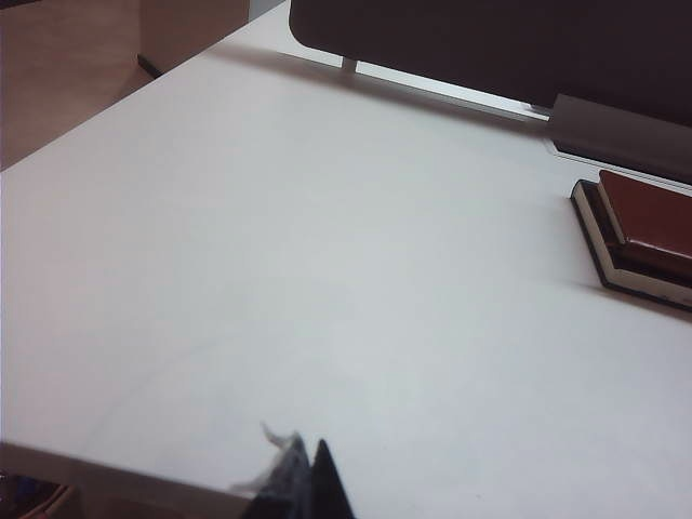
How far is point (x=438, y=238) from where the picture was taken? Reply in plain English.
Depth: 16.5 in.
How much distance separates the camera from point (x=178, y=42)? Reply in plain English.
It's 91.7 in away.
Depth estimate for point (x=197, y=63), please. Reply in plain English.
It's roughly 25.4 in from the lens.
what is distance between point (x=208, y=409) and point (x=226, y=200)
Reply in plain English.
It comes to 7.9 in.
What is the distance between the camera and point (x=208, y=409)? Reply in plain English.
Looks like 9.4 in.
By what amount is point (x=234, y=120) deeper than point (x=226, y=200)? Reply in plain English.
Point (x=234, y=120) sits 5.1 in further back.
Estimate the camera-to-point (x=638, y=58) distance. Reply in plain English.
It's 27.4 in away.
